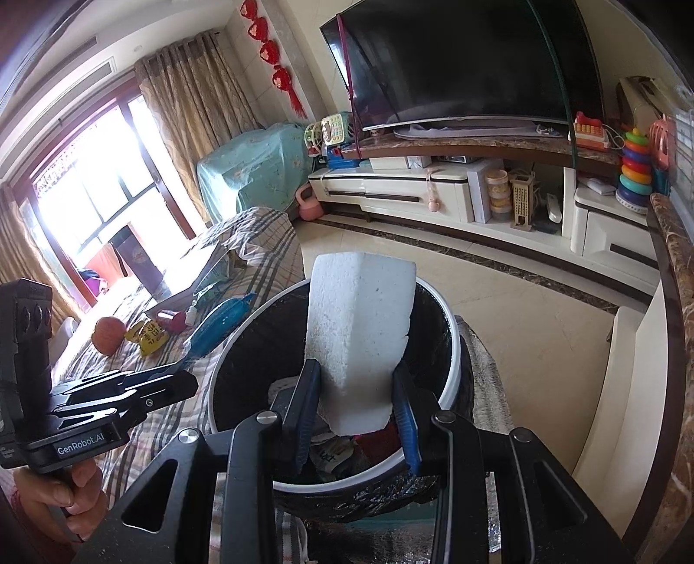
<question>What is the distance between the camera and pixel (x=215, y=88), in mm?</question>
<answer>1720 mm</answer>
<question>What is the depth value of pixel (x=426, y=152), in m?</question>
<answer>0.921 m</answer>
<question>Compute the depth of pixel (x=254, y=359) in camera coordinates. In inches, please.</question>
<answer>9.6 in</answer>
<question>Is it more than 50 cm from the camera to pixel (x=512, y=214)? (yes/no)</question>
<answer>yes</answer>
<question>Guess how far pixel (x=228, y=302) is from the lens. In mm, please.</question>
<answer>150 mm</answer>
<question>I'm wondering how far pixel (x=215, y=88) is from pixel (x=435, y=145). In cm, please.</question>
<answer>233.9 cm</answer>
